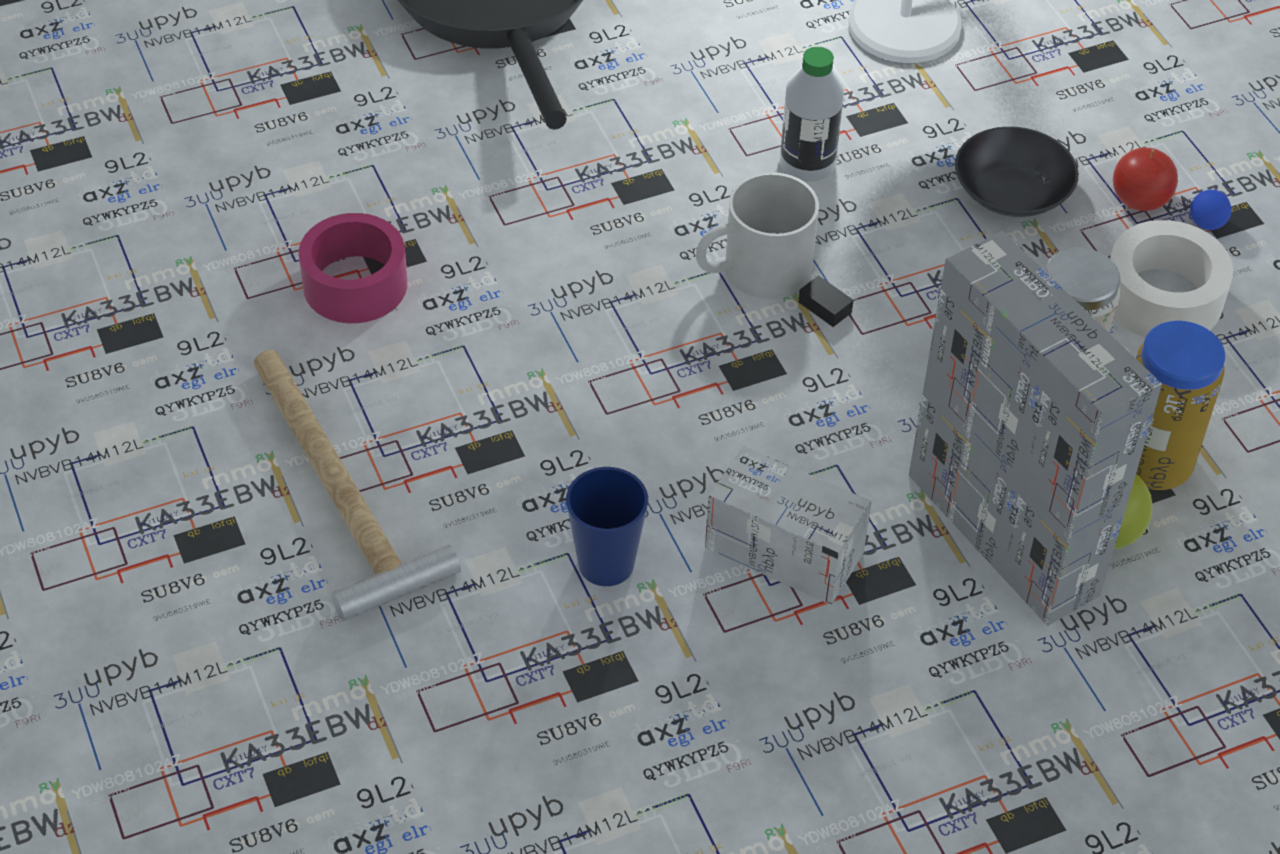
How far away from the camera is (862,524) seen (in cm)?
201.1

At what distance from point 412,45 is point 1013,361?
0.88 meters

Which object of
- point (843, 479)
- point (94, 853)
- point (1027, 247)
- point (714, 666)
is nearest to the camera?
point (94, 853)

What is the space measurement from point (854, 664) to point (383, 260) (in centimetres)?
63.0

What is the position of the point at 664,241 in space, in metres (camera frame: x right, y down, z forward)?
(0.024, -0.182, 2.304)

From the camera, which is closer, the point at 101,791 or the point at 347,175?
the point at 101,791

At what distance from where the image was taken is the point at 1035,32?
8.244 ft

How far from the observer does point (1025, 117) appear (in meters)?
2.43

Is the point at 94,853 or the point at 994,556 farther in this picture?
the point at 994,556

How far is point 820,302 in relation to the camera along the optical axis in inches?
87.82

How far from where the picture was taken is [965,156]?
2.35m

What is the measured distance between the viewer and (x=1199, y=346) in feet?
6.63

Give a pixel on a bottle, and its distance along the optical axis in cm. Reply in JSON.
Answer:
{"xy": [812, 118], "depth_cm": 229.5}

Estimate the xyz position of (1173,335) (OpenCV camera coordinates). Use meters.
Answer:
(0.461, -0.079, 2.029)

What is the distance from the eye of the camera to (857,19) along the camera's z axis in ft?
8.18

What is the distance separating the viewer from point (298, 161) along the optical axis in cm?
236.6

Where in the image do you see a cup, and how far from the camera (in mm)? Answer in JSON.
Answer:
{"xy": [606, 523], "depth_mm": 2047}

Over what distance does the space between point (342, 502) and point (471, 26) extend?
0.66 meters

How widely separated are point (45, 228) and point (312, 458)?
0.42 meters
